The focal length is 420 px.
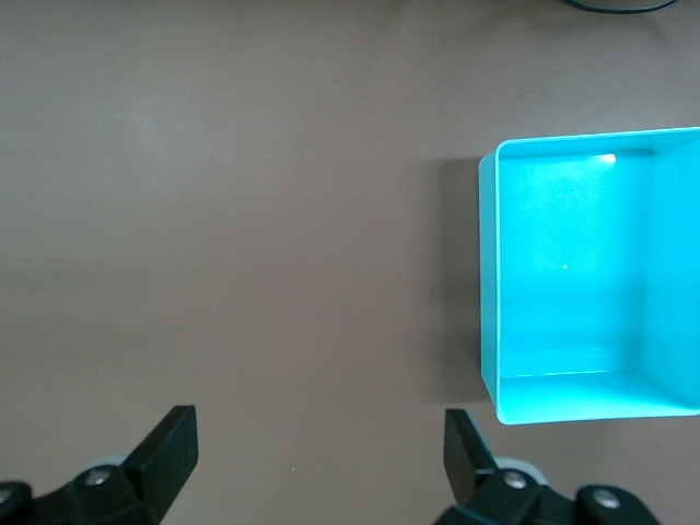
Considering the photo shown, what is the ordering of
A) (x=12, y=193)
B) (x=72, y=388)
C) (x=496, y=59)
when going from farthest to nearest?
(x=72, y=388) → (x=12, y=193) → (x=496, y=59)

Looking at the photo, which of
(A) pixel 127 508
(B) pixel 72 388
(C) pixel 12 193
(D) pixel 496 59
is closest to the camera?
(A) pixel 127 508

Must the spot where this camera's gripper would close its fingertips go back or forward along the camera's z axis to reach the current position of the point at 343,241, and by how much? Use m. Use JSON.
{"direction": "forward", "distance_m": 0.392}

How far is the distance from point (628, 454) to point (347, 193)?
0.542 metres

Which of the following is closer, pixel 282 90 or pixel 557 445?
pixel 282 90

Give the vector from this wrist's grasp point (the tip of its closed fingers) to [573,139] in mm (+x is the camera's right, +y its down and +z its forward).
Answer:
(240, -189, 272)

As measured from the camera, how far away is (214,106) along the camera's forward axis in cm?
53.1

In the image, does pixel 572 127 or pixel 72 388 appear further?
pixel 72 388

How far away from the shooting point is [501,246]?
55.3 centimetres

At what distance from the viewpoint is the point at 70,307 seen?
1.899 ft

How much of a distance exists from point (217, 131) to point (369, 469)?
0.512 meters

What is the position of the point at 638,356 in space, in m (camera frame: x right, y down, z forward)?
(0.387, 0.125, 0.569)

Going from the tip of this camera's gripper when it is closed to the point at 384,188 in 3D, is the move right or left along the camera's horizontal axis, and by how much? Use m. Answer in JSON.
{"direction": "right", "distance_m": 0.052}

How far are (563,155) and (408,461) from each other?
1.530 ft

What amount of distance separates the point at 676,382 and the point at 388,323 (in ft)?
1.151

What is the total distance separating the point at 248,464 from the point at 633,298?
582 mm

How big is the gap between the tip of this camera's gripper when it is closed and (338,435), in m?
0.477

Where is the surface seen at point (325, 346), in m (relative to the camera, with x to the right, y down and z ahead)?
(-0.037, 0.112, 0.581)

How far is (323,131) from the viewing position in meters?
0.534

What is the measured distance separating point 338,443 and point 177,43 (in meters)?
0.573

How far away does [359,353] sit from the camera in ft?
1.908

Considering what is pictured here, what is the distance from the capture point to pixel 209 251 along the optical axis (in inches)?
22.13

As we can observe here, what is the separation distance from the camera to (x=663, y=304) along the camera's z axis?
1.709 ft

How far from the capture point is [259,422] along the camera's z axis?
60.2 cm

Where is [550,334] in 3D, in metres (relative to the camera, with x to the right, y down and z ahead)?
(0.267, 0.094, 0.569)

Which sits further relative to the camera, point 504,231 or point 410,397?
point 410,397

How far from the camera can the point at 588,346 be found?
570 millimetres
